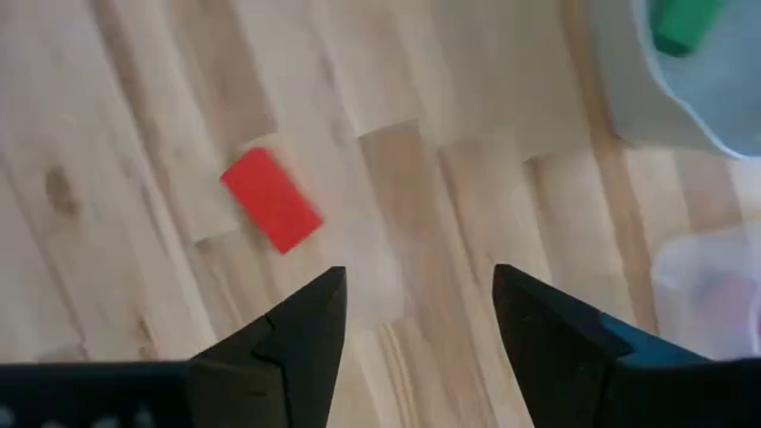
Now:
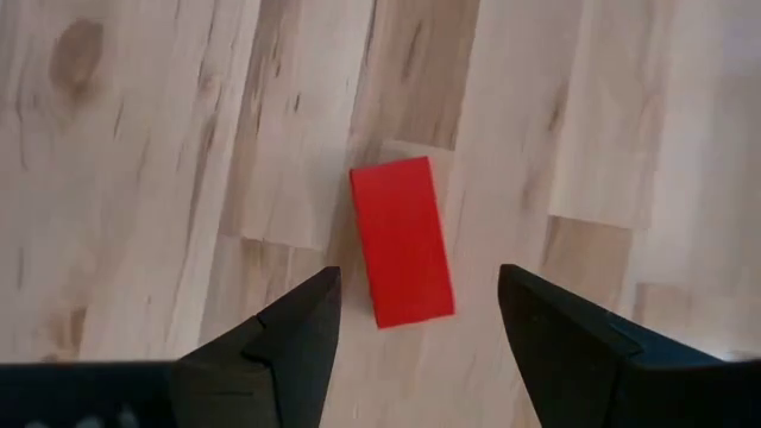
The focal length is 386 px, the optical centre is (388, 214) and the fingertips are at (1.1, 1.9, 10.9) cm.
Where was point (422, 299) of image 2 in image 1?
[296, 225]
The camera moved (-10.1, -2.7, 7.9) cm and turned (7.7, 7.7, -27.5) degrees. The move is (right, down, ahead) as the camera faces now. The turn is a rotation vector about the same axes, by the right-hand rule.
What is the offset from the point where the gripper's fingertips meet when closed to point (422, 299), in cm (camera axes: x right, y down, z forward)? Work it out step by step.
Same point in image 1: (296, 225)
Lens distortion: small
Without the rotation = (296, 225) rotated by (-7.7, -7.7, 27.5) degrees = (233, 218)
Shift in x = 233 - 422 = -189 px
Pixels from centre = 233 - 388 = -155 px
Depth = (focal length * move right - pixels from centre * move ahead) / shift = (386 * (-10.1) - (-155) * 7.9) / (-189) = (-3898.6 - (-1224.5)) / (-189) = -2674.1 / (-189) = 14.1 cm
Right of the camera = (x - centre x) * depth / focal length = (422 - 388) * 14.1 / 386 = 1.2 cm
Down from the camera = (y - centre y) * depth / focal length = (299 - 214) * 14.1 / 386 = 3.1 cm
Offset = (right, down, depth) - fingertips = (1.2, 3.1, 14.1) - (1.1, 1.9, 10.9) = (0.1, 1.2, 3.2) cm
Between the fingers? no
